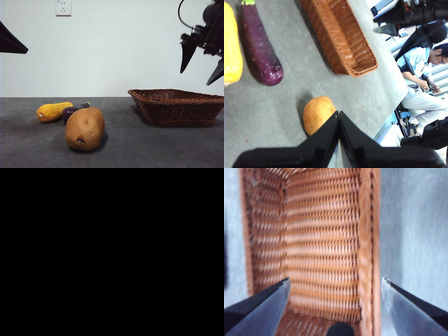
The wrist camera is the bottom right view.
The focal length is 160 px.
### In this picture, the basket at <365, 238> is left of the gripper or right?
Hmm, right.

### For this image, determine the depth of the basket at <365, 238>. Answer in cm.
Close to 17.3 cm.

